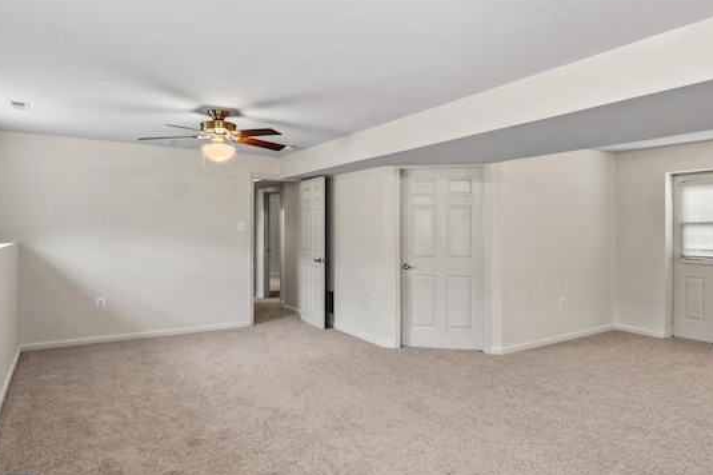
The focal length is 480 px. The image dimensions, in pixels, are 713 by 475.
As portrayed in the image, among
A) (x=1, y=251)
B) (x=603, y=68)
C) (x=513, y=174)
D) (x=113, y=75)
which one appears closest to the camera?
(x=603, y=68)

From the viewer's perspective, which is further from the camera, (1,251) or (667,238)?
(667,238)

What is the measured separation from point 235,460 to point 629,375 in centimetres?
352

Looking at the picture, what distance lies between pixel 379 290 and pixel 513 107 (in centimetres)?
288

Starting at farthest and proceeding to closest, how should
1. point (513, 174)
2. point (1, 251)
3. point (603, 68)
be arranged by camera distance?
1. point (513, 174)
2. point (1, 251)
3. point (603, 68)

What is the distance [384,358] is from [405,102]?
8.52 ft

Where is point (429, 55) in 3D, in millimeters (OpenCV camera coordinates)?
(412, -1020, 2675)

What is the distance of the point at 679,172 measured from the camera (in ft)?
18.7

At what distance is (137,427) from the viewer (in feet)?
10.8

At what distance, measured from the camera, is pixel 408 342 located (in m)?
5.43

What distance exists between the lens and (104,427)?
3300mm

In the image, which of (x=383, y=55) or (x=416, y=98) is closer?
(x=383, y=55)

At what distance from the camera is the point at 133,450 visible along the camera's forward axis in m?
2.98

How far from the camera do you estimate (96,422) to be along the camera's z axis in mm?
3384

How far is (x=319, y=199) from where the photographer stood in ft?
20.7

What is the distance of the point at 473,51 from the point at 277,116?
6.59 feet

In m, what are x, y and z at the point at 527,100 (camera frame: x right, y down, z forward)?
(1.09, -0.87, 3.04)

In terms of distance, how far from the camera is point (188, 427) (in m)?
3.29

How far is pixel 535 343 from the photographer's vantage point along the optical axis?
210 inches

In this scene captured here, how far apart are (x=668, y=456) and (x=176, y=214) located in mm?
5344

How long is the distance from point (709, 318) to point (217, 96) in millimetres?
5805

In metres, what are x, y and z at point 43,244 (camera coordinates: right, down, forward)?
(-3.37, 0.07, 5.28)

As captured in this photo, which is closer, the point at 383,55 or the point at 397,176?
the point at 383,55
